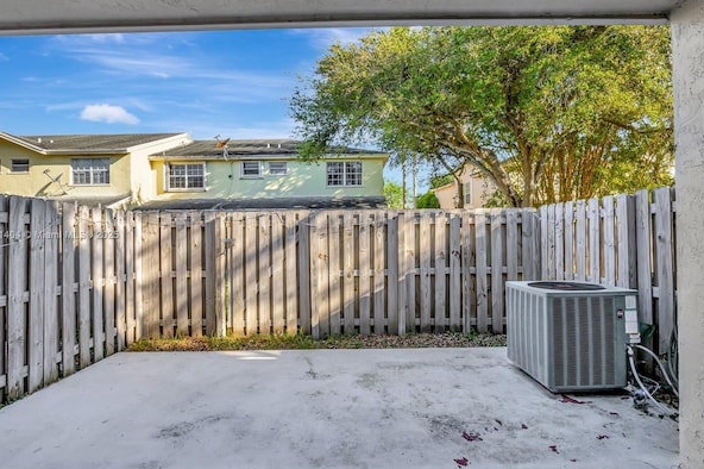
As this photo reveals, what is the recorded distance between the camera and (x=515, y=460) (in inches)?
90.7

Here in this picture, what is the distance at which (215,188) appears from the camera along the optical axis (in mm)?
15648

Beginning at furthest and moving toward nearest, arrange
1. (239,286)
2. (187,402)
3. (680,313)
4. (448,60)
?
(448,60)
(239,286)
(187,402)
(680,313)

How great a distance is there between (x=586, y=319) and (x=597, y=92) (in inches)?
270

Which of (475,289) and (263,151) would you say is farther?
(263,151)

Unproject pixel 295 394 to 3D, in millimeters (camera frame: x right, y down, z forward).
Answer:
(-480, 1353, 3299)

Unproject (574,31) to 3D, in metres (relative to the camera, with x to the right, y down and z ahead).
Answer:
(4.72, -4.29, 8.36)

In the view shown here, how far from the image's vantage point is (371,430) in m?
2.65

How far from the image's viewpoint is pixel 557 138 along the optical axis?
9.52 meters

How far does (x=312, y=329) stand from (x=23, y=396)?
9.60 ft

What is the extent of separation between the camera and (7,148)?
15021 mm

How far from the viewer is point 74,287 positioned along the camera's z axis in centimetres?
389

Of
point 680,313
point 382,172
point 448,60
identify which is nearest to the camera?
point 680,313

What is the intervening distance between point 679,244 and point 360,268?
11.6 feet

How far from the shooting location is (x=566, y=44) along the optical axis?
8.30 meters

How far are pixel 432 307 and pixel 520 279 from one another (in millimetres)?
1231

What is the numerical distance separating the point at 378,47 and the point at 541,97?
423cm

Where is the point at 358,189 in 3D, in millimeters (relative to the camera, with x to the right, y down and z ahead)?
(250, -1762, 15463)

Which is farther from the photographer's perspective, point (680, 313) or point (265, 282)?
point (265, 282)

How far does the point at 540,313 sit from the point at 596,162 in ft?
29.9

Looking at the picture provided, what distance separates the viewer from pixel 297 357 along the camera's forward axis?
437cm

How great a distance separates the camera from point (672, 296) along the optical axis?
122 inches

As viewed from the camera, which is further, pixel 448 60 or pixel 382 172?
pixel 382 172
